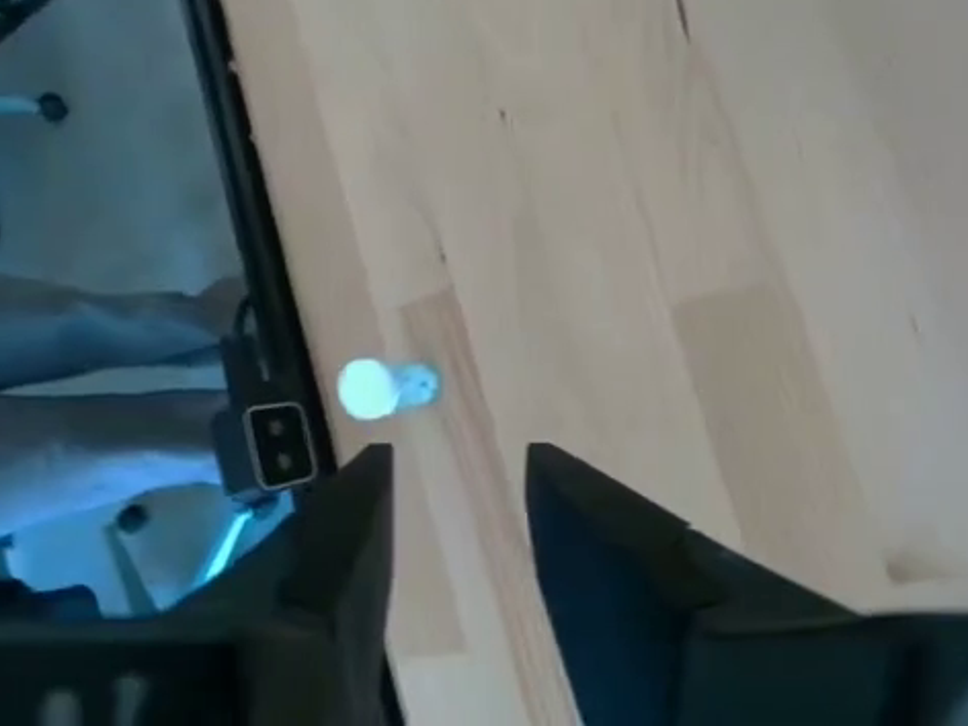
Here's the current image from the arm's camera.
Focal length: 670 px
What's the actual width across the white cap at pixel [368, 386] (centimeters)?
Answer: 2.7
